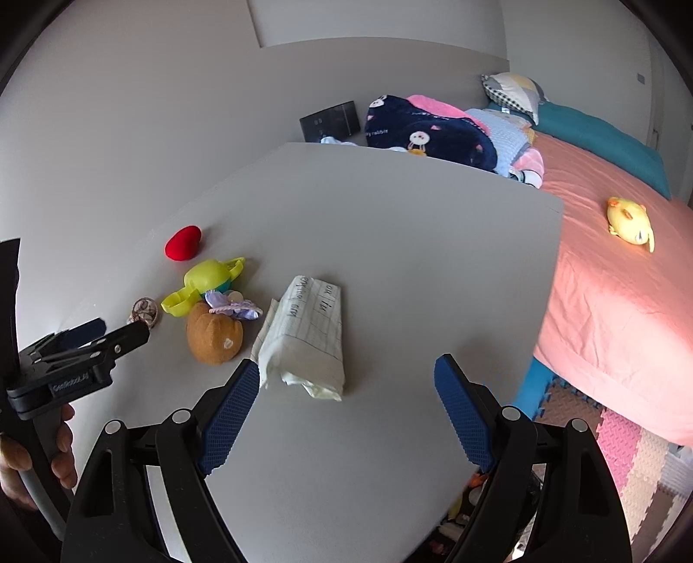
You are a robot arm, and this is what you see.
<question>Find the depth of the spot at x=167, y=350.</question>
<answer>17.9 centimeters</answer>
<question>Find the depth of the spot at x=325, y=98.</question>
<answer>48.0 centimeters</answer>
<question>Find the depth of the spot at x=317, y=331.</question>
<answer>14.6 centimeters</answer>
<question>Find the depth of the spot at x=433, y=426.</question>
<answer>11.8 centimeters</answer>
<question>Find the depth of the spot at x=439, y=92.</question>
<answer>78.8 centimeters</answer>
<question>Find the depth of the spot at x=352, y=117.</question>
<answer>55.0 centimeters</answer>
